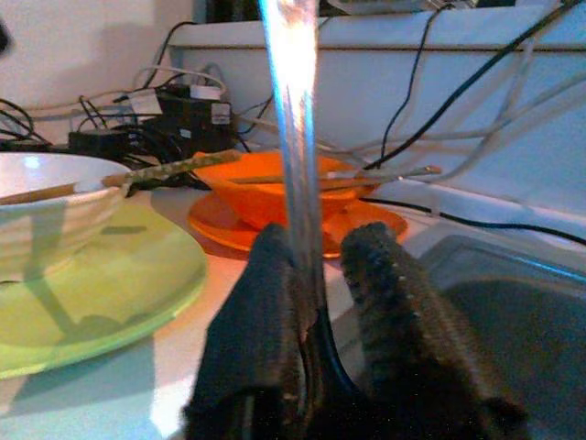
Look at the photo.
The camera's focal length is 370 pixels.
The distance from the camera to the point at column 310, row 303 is 8.3 cm.
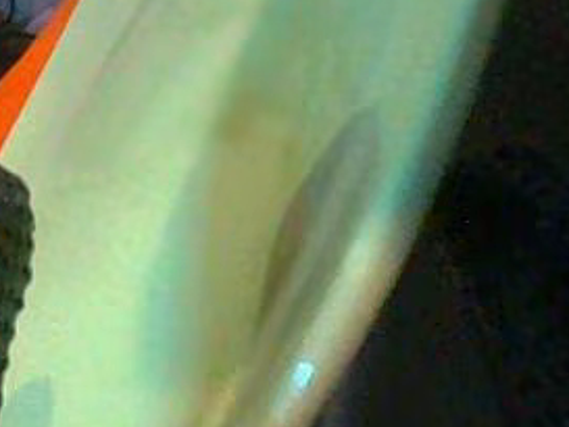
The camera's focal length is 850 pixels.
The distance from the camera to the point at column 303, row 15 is 15.0 cm.
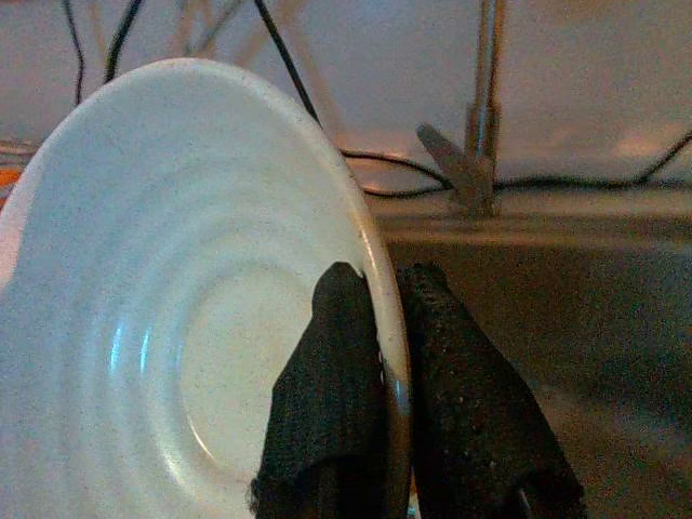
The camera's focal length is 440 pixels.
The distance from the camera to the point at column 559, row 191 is 37.2 cm.
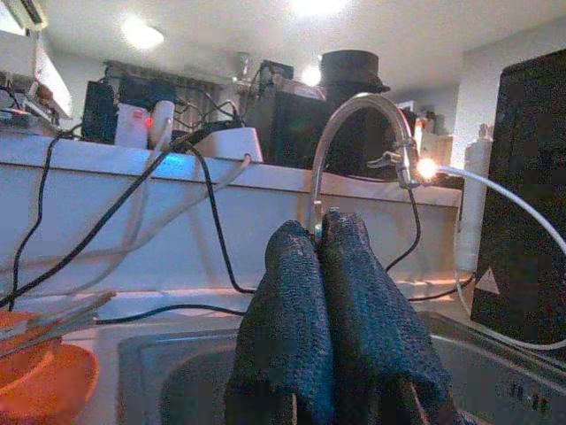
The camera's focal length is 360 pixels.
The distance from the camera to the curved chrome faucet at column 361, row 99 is 44.1 cm.
